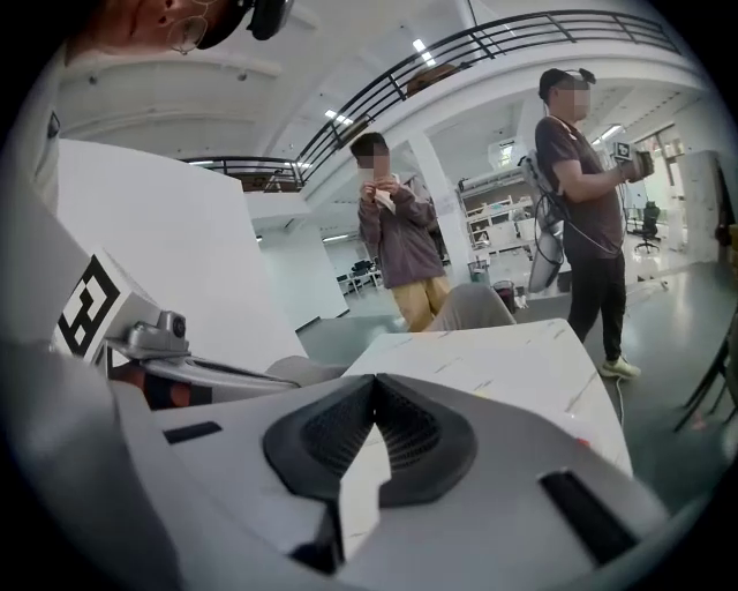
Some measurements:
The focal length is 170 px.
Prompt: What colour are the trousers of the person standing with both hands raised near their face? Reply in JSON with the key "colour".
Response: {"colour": "tan"}

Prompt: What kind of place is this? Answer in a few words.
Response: A large indoor workspace with a balcony

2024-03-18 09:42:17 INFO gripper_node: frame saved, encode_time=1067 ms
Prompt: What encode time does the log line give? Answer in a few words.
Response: 1067 ms

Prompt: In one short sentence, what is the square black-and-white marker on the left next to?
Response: It is next to a small grey camera-like device on the gripper.

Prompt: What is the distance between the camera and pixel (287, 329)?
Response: 1206mm

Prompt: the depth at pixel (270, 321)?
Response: 1101mm

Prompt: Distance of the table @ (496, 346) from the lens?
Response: 425mm

